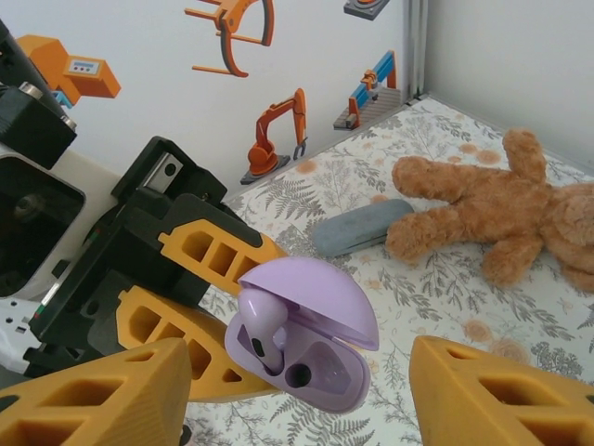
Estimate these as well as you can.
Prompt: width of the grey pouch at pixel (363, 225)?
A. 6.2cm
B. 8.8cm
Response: A

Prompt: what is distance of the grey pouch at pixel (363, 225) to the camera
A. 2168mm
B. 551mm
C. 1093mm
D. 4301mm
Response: B

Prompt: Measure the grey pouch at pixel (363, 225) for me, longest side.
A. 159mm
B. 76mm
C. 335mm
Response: A

